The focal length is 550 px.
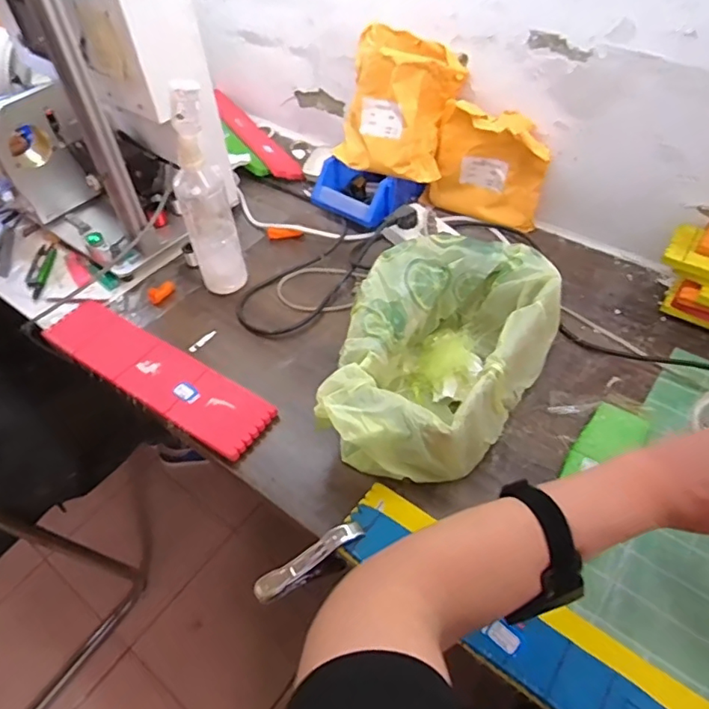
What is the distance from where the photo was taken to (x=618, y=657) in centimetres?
46.4

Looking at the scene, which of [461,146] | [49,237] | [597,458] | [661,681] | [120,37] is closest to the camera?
[661,681]

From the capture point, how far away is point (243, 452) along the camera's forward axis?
609 mm

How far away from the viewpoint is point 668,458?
410mm

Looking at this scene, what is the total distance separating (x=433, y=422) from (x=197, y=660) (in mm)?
914

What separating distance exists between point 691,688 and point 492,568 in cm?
24.0

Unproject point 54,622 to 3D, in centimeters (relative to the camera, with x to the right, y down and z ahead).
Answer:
(-64.2, 57.5, 117.1)

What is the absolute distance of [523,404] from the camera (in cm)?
64.0

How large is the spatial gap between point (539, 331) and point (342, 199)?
0.384 metres

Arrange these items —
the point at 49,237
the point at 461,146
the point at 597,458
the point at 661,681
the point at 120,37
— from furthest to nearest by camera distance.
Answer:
the point at 49,237 > the point at 461,146 > the point at 120,37 > the point at 597,458 > the point at 661,681

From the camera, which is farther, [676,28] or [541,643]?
[676,28]

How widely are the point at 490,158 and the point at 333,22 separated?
0.332 meters

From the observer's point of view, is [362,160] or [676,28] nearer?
[676,28]

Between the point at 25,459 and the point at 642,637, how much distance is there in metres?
0.776

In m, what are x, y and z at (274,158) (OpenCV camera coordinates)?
(-0.138, -0.338, 0.944)

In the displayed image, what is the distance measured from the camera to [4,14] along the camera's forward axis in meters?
0.781

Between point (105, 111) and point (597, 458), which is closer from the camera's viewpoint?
point (597, 458)

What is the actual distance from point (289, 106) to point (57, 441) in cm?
69.8

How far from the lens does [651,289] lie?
0.740 metres

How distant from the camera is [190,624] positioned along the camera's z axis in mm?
1150

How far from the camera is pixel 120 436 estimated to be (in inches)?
35.09

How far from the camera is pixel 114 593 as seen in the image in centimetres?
118.6

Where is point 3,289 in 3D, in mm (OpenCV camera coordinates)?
(-520, -96, 808)
